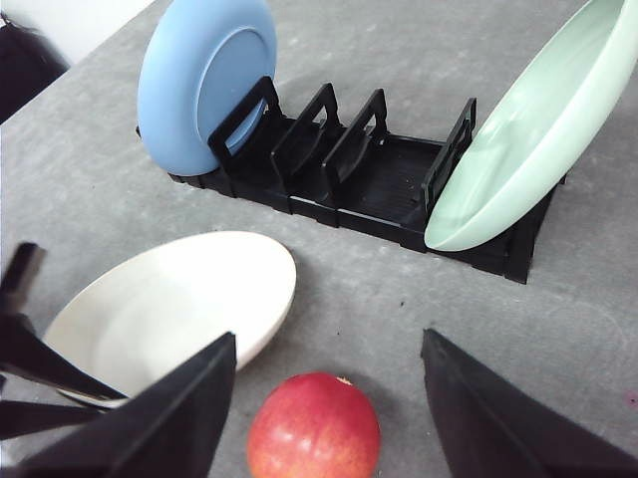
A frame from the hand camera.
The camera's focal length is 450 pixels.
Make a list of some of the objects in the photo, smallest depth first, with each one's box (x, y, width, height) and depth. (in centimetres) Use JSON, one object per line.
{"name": "red apple", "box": [247, 372, 134, 106], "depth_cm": 24.9}
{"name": "light green plate", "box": [425, 0, 213, 251], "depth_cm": 32.2}
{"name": "blue plate", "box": [138, 0, 138, 176], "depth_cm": 38.2}
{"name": "black dish rack", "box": [170, 77, 385, 207], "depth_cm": 44.4}

